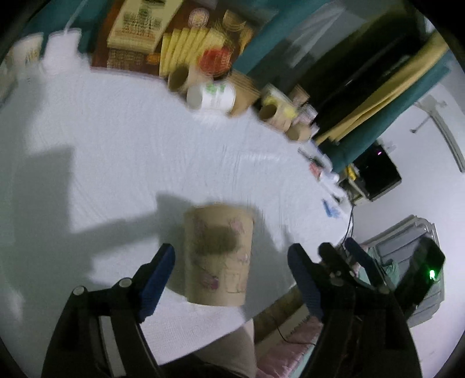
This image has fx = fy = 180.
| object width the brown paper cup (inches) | 2.4 |
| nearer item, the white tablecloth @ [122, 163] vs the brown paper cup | brown paper cup |
